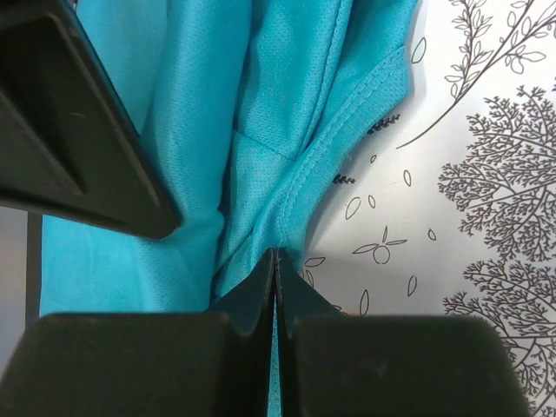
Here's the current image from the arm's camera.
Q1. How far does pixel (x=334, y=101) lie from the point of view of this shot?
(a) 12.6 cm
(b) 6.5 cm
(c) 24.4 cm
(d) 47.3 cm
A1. a

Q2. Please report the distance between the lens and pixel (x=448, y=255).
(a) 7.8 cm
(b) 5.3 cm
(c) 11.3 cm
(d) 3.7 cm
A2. c

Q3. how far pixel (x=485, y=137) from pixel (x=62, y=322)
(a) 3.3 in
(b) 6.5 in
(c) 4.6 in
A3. c

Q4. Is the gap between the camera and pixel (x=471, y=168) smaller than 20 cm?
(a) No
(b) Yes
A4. b

